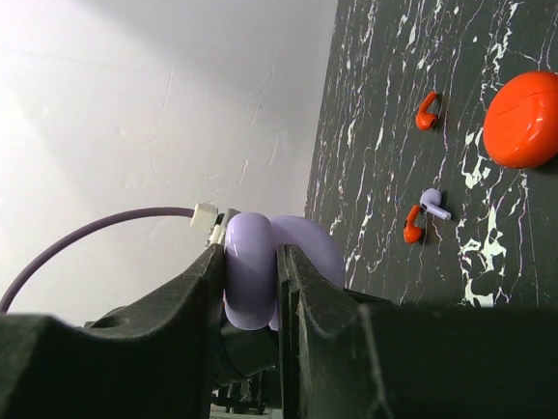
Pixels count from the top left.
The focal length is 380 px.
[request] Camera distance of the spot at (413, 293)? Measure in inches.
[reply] 12.2 inches
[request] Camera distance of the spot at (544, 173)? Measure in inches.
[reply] 7.6 inches
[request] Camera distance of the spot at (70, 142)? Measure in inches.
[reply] 30.9 inches
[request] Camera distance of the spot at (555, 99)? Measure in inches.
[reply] 6.8 inches
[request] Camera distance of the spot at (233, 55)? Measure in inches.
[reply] 31.2 inches
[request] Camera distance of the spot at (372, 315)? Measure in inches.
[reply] 1.4 inches
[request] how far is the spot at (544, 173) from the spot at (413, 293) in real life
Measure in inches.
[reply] 5.8 inches
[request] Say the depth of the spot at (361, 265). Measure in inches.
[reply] 17.2 inches
